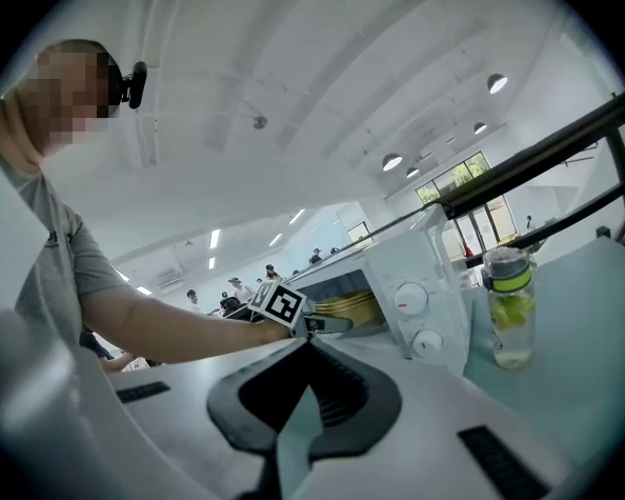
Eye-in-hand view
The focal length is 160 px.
Query: Please give distance of point (330,128) from the microwave near (411,290). [metres] Number only.
Result: 4.18
Query: Distance from camera to the microwave near (411,290): does it exceed 0.3 m?
Result: no
Query: What's the depth to point (422,264)? [metres] Number only.
Result: 0.16
Query: the depth at point (330,128)? [metres] Number only.
Result: 3.22
Query: Need to know the nearer one: point (261,198) or point (291,158).
Result: point (261,198)
Query: Would point (238,168) be more than 5 m from the camera in this shot?
Result: no
Query: Out of point (291,200) and point (411,308), which is closer in?
Result: point (411,308)
Query: distance from point (291,158) to point (261,198)? [metres] Number only.
Result: 1.55
